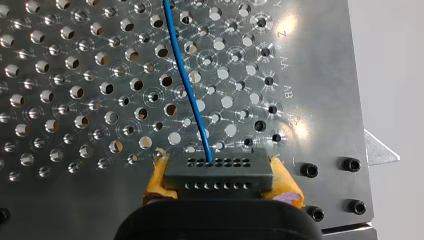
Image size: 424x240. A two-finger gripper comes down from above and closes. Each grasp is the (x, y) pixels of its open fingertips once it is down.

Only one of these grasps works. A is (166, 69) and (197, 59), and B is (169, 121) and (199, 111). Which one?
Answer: A

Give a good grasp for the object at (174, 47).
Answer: [[158, 62], [199, 52]]

